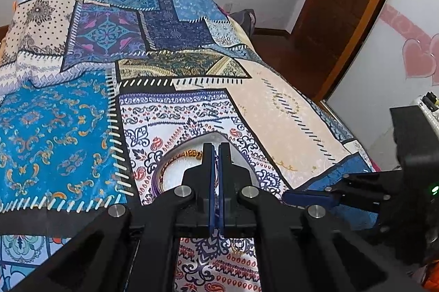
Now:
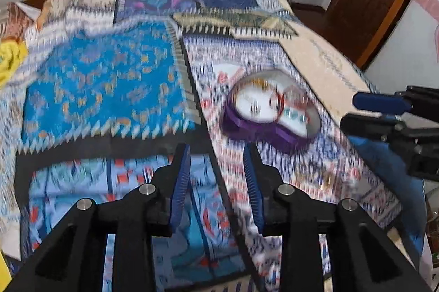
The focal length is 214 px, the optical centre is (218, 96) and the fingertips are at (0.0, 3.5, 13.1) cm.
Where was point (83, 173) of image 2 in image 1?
[28, 245]
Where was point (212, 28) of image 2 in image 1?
[152, 80]
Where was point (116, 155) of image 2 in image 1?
[53, 232]
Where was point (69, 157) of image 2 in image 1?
[15, 230]
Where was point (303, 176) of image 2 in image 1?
[240, 250]
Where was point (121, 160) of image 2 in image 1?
[58, 238]
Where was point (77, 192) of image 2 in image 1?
[24, 263]
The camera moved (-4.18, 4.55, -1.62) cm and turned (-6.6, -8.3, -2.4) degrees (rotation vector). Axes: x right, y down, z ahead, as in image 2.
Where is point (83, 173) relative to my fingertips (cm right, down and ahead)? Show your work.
Match in image 1: (28, 245)
Lens distortion: too large to triangulate
Depth: about 14.1 cm
Right of the camera: about -11.0 cm
Down from the camera: about 6.3 cm
From the fingertips = (right, down, depth) - fingertips = (-11.0, 6.3, 14.1) - (0.0, 3.5, 13.1) = (-11.0, 2.8, 1.0) cm
If I closed now, would that point be between the fingertips? no
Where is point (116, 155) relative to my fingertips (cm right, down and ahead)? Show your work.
Match in image 1: (53, 232)
Lens distortion: too large to triangulate
Depth: about 16.3 cm
Right of the camera: about -8.7 cm
Down from the camera: about 5.1 cm
From the fingertips = (right, down, depth) - fingertips = (-8.7, 5.1, 16.3) - (0.0, 3.5, 13.1) = (-8.7, 1.6, 3.2) cm
If I closed now, would that point be between the fingertips? no
